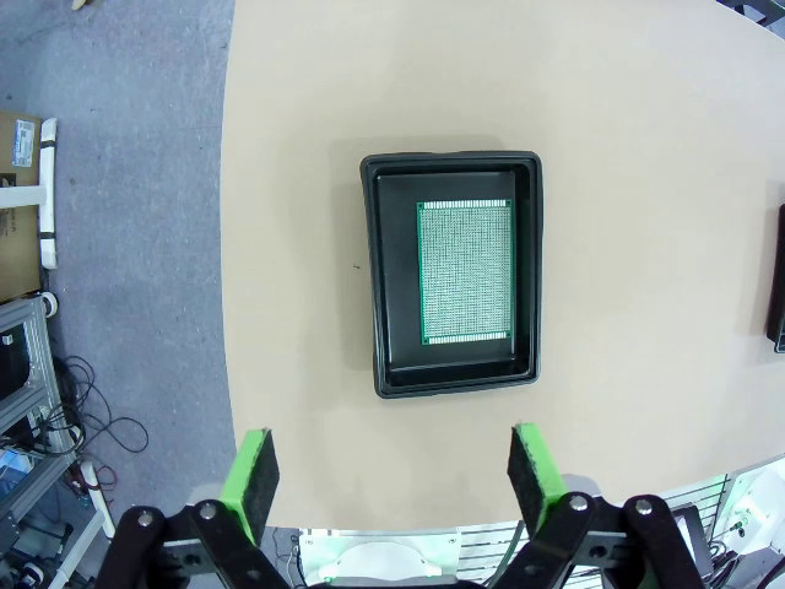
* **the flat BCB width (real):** 79 mm.
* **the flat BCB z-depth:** 360 mm.
